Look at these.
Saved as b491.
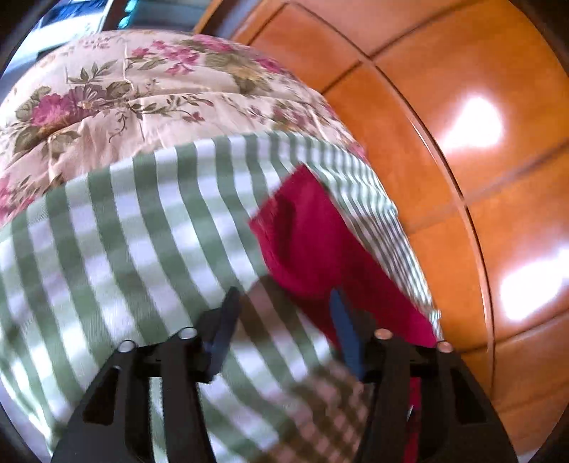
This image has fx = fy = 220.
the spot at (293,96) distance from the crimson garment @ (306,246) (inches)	9.0
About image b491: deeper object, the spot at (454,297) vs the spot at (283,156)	spot at (454,297)
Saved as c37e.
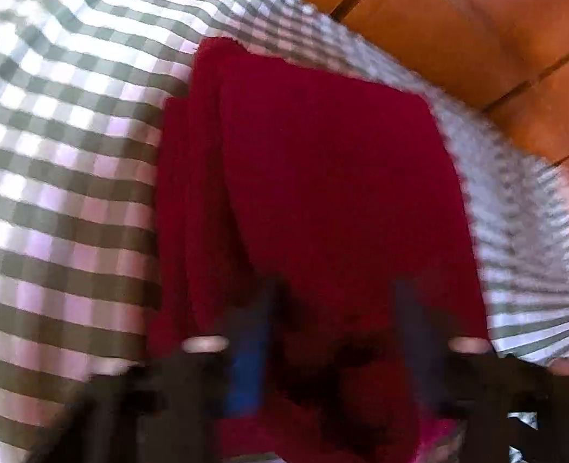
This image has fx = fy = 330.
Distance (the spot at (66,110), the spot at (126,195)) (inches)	2.9
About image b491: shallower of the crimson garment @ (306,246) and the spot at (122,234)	spot at (122,234)
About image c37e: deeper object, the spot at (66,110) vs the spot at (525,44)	spot at (525,44)
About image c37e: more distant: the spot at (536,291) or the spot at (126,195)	spot at (536,291)
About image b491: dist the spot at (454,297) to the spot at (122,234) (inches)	24.0
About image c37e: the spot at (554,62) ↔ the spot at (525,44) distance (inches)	3.7
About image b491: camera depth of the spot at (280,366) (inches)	4.5
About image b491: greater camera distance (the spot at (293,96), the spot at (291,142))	spot at (293,96)
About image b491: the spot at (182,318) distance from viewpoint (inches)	3.6
